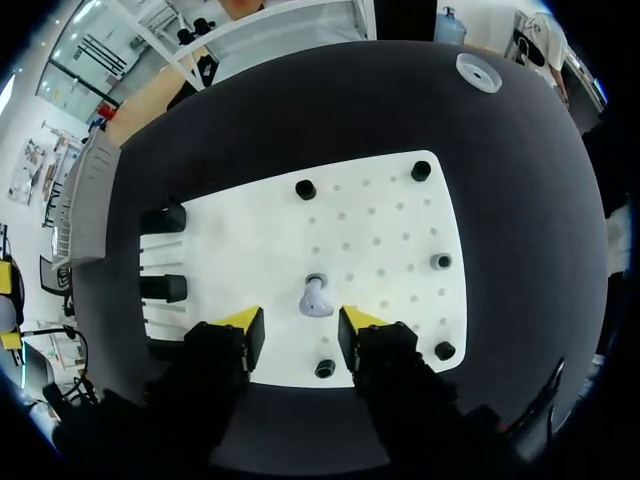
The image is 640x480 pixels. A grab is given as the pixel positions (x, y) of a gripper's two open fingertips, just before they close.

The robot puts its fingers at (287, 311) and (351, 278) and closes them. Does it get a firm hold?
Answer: Yes

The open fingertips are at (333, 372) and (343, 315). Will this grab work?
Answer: No

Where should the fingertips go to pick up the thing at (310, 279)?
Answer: [[292, 303], [346, 283]]

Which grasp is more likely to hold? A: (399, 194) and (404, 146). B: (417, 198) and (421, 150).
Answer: B

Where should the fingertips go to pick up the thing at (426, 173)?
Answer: [[418, 153], [420, 194]]

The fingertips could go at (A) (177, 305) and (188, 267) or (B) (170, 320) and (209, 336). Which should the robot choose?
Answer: A

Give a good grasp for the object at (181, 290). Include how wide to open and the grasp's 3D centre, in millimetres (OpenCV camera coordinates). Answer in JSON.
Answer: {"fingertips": [[186, 259], [186, 317]], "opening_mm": 49, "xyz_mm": [-101, 46, 150]}

